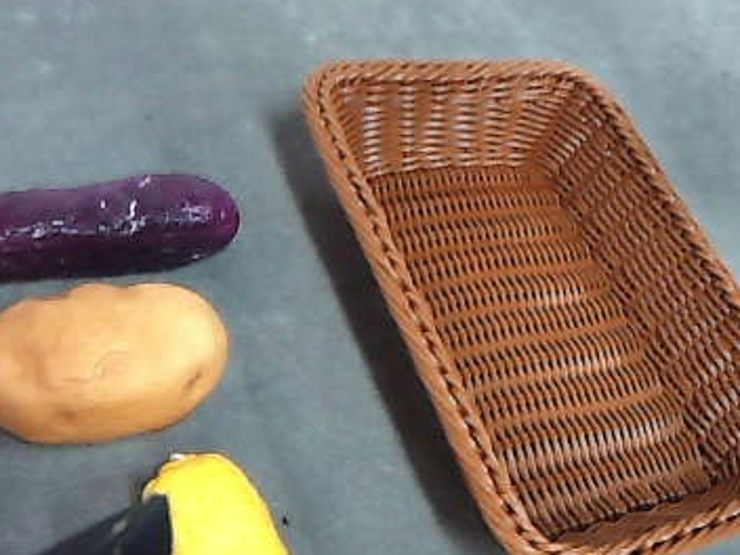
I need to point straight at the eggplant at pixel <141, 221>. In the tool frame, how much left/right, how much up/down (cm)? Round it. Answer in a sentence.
To center the eggplant at pixel <141, 221> on the tool axis, the gripper moves 16cm to the left and 3cm down.
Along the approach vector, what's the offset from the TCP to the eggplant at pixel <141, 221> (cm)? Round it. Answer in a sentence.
Along where the gripper points, the separation between its tips and the eggplant at pixel <141, 221> is 30cm.
